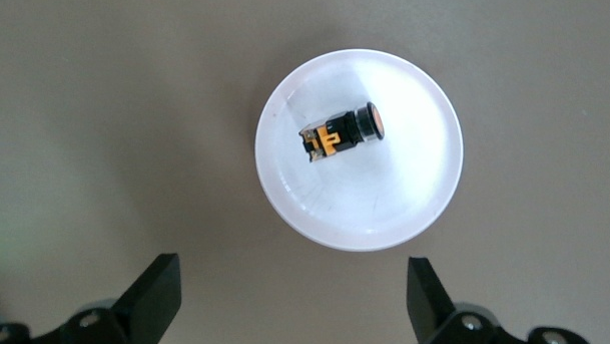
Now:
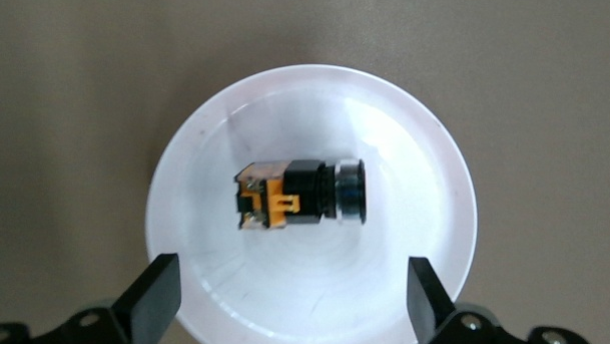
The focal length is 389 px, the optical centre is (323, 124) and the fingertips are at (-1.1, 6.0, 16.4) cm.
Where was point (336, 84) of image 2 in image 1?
[344, 61]
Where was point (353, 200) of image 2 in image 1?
[368, 126]
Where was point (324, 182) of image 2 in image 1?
[350, 121]
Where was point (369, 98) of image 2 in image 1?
[368, 64]
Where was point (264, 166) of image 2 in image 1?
[315, 123]
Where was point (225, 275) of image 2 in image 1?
[314, 198]
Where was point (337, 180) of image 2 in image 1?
[356, 118]
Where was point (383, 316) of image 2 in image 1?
[420, 200]
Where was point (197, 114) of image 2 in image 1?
[268, 105]
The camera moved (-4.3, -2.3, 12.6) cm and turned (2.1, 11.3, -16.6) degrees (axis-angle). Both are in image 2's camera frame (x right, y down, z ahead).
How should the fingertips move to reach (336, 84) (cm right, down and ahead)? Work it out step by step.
Same point in image 1: (344, 61)
Lens distortion: small
With the camera's turn undone = (344, 61) rotated by (-2.1, -11.3, 16.6) degrees = (283, 73)
Parallax in x = 283 − 336 = -53 px
Pixels from centre = 283 − 323 = -40 px
Depth = (focal length × move right − pixels from centre × move ahead) ÷ parallax = (389 × (-4.3) − (-40) × 12.6) ÷ (-53) = (-1672.7 − (-504)) ÷ (-53) = -1168.7 ÷ (-53) = 22.1 cm
Right of the camera = (x − centre x) × depth ÷ focal length = (336 − 323) × 22.1 ÷ 389 = 0.7 cm
Down from the camera = (y − centre y) × depth ÷ focal length = (84 − 124) × 22.1 ÷ 389 = -2.3 cm
From the fingertips = (right, down, depth) − fingertips = (0.7, -2.3, 22.1) − (-1.1, 6.0, 16.4) = (1.8, -8.3, 5.7) cm
Between the fingers? no
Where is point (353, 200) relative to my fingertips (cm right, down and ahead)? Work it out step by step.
Same point in image 1: (368, 126)
Lens distortion: small
With the camera's turn undone = (368, 126) rotated by (-2.1, -11.3, 16.6) degrees = (288, 142)
Parallax in x = 288 − 353 = -65 px
Pixels from centre = 288 − 323 = -35 px
Depth = (focal length × move right − pixels from centre × move ahead) ÷ parallax = (389 × (-4.3) − (-35) × 12.6) ÷ (-65) = (-1672.7 − (-441)) ÷ (-65) = -1231.7 ÷ (-65) = 18.9 cm
Right of the camera = (x − centre x) × depth ÷ focal length = (353 − 323) × 18.9 ÷ 389 = 1.5 cm
Down from the camera = (y − centre y) × depth ÷ focal length = (200 − 124) × 18.9 ÷ 389 = 3.7 cm
From the fingertips = (right, down, depth) − fingertips = (1.5, 3.7, 18.9) − (-1.1, 6.0, 16.4) = (2.6, -2.3, 2.5) cm
Between the fingers? no
